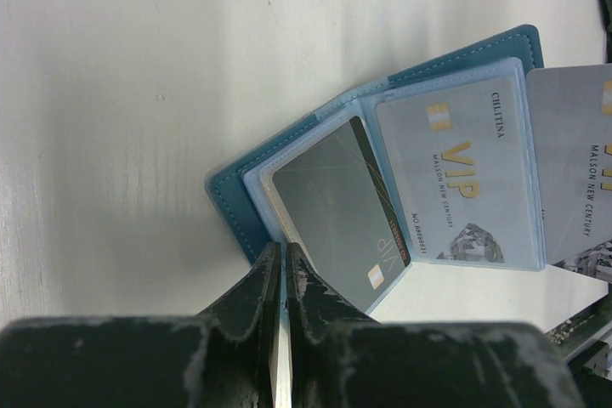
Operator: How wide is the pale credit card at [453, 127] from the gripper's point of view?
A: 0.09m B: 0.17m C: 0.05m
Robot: C
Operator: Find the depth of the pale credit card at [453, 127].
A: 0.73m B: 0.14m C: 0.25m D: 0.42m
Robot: B
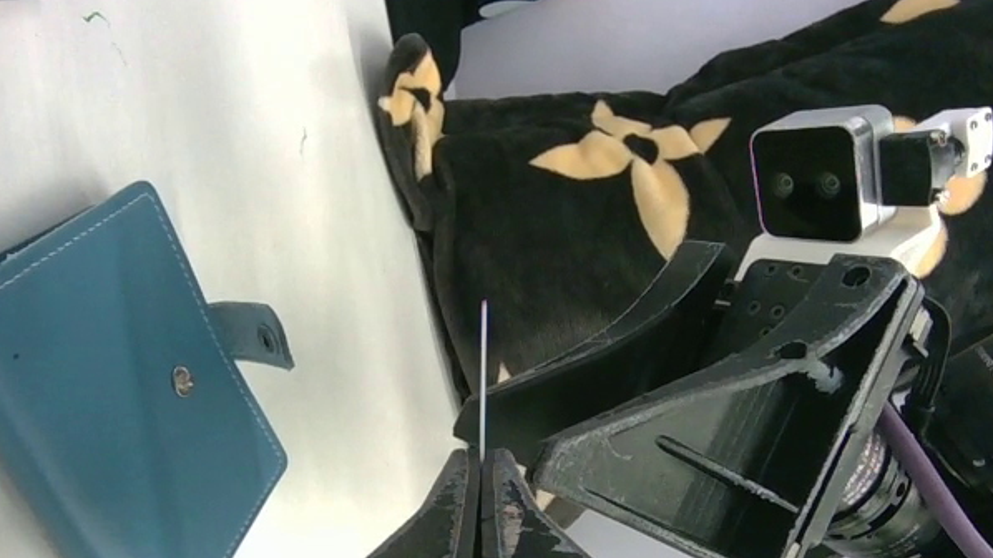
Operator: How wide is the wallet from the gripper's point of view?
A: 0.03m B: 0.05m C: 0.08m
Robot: C
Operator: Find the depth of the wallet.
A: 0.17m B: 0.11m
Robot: A
